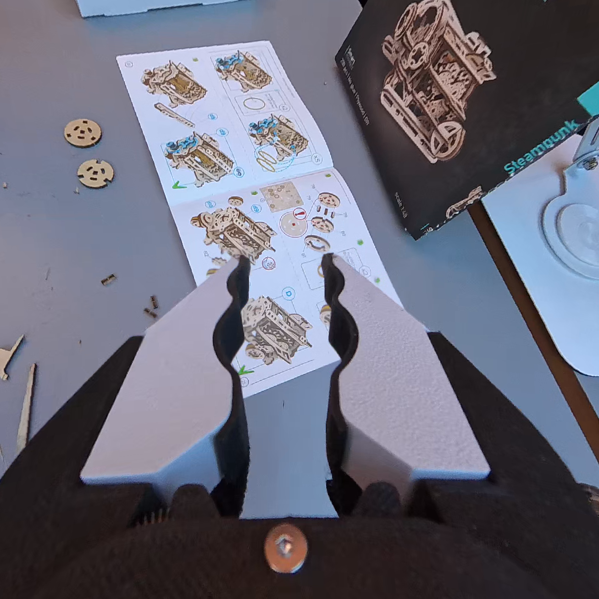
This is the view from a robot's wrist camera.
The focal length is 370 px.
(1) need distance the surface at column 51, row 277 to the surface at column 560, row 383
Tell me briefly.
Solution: They're about 38.0 centimeters apart.
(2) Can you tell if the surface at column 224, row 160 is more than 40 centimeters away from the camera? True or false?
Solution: false
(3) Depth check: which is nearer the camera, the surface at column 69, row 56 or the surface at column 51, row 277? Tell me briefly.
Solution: The surface at column 51, row 277 is nearer the lens.
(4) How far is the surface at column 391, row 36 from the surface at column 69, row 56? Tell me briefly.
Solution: I get 26.5 centimeters.
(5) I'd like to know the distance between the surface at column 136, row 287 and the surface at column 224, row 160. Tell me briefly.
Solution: The distance is about 12.2 centimeters.
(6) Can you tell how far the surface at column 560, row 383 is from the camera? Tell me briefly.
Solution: Roughly 29.5 centimeters from the viewpoint.
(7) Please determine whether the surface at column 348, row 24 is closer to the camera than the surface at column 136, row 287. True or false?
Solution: false
